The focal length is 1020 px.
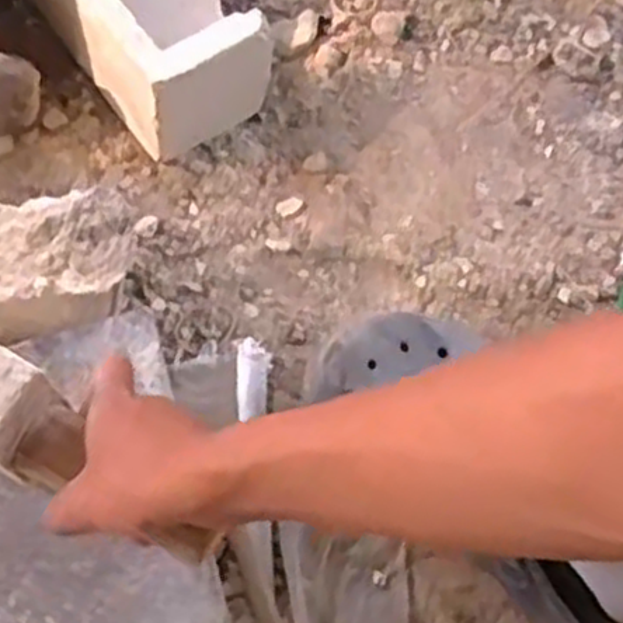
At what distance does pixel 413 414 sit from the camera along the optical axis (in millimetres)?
348

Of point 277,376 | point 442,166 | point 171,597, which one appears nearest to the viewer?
point 171,597

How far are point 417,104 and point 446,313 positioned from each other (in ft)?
0.556

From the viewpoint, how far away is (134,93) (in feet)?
2.354

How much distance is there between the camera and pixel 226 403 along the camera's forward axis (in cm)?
66.3

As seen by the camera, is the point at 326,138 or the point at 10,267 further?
the point at 326,138

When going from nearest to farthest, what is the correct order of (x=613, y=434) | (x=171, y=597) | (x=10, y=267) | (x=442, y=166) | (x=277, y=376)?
(x=613, y=434), (x=171, y=597), (x=10, y=267), (x=277, y=376), (x=442, y=166)

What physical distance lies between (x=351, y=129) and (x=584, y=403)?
0.495m

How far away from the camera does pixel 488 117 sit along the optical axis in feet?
2.558

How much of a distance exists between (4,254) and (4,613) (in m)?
0.217

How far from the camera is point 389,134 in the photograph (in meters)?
0.768

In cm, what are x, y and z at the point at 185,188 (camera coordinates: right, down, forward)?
(-9.3, -9.1, 75.1)

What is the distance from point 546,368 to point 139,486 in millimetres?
220

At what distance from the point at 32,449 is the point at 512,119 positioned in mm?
452

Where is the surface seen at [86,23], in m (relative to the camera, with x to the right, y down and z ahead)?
(-0.158, -0.203, 0.707)

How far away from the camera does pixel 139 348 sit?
61.7 centimetres

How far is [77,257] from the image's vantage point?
621 mm

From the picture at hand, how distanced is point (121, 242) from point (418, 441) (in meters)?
0.328

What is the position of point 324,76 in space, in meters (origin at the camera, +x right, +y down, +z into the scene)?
(0.010, -0.180, 0.784)

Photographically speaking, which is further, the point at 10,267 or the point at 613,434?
the point at 10,267

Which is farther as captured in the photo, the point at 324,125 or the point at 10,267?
the point at 324,125

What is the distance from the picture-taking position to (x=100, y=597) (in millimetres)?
562

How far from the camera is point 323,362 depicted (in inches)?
24.58
